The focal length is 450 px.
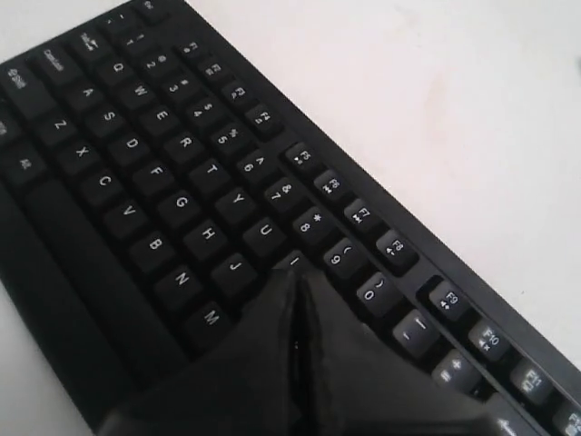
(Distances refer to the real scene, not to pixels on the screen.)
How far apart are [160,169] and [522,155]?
0.189 m

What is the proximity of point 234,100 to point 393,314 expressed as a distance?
12.2 centimetres

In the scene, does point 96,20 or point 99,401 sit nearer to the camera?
point 99,401

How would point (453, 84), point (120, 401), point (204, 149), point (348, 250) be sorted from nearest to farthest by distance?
point (120, 401) → point (348, 250) → point (204, 149) → point (453, 84)

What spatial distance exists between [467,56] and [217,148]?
0.567 feet

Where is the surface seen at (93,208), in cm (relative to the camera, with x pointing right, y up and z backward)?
(-8.2, -0.4, -18.8)

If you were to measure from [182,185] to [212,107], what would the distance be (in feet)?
0.142

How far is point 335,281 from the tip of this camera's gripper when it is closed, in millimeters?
59

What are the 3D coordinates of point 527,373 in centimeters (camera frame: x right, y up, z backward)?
(8.6, -6.3, -16.3)

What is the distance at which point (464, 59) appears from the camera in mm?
276

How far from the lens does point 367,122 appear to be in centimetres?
24.8

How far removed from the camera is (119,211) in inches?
7.37

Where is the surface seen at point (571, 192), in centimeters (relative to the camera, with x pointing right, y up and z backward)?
(14.6, 0.4, -23.5)

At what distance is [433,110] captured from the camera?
0.255 m

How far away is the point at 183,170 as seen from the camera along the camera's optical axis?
0.654ft

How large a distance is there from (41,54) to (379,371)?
0.229m

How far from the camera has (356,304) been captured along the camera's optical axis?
173mm

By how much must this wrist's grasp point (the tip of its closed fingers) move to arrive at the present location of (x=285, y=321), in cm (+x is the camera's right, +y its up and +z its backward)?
(-0.2, 1.0, 3.3)

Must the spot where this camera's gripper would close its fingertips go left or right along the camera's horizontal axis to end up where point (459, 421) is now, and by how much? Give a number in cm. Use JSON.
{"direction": "right", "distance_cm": 1.8}

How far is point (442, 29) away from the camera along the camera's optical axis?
288 millimetres

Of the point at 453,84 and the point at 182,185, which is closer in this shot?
the point at 182,185

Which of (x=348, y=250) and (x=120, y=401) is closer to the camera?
(x=120, y=401)

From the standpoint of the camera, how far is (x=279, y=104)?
8.71 inches

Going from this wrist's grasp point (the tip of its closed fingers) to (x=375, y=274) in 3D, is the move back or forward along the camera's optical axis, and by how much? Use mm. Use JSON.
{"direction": "forward", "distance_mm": 58}

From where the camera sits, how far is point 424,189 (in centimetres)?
23.0

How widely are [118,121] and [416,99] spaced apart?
162 mm

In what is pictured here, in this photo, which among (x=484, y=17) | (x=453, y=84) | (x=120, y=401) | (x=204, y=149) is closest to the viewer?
(x=120, y=401)
